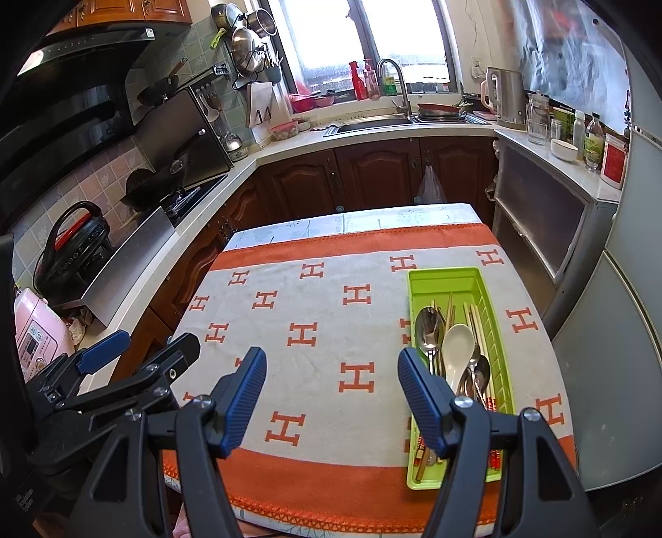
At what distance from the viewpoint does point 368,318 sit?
1.260ft

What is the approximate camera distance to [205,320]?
0.463 meters

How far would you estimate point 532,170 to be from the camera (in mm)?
600

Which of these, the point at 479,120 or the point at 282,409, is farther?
the point at 479,120

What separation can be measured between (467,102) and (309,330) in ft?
4.575

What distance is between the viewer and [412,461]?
191 mm

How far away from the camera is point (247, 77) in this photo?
0.864 m

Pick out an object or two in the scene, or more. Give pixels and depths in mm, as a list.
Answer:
- metal spoon [428, 325]: 311 mm
- green tray [451, 278]: 363 mm
- desk [372, 215]: 599 mm
- white spoon [457, 344]: 272 mm

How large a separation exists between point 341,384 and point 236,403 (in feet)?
0.842

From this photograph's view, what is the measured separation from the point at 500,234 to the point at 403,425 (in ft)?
3.608

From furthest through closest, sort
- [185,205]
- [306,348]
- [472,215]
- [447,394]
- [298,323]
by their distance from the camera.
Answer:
[185,205]
[472,215]
[298,323]
[306,348]
[447,394]

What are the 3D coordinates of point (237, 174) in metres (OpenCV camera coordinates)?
(-0.367, -0.431, 0.870)

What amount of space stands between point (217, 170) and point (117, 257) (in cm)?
69.9

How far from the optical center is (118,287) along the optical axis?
16.54 inches

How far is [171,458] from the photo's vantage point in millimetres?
259

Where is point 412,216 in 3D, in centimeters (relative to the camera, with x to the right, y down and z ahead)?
(19.3, -16.4, 56.6)

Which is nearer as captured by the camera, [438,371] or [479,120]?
[438,371]

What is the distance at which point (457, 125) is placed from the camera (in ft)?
2.698
